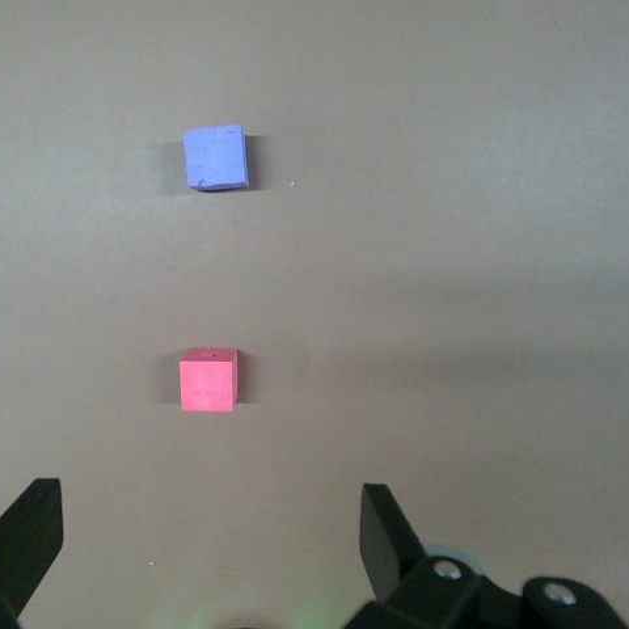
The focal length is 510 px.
1. If this photo were placed immediately to the right of another photo, would the purple-blue cube at <215, 150> be closer to the join than to this photo's outer edge?
yes
2. Turn this picture through a half turn: is the purple-blue cube at <215, 150> then on the right or left of it?
right
